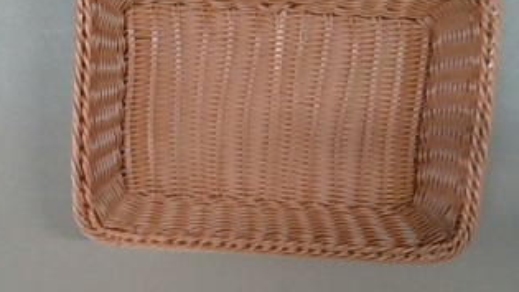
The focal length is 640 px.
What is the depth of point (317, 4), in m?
0.556
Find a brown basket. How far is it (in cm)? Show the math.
Location: (285, 104)
Opposite edges: (75, 91), (489, 118)
Span in the image = √((489 − 75)² + (118 − 91)²) = 415 px
Real span ≈ 34.3 cm
Depth = focal length × real span ÷ span in the image = 640 × 34.3 ÷ 415 = 52.9 cm
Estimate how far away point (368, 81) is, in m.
0.579
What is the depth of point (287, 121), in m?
0.587
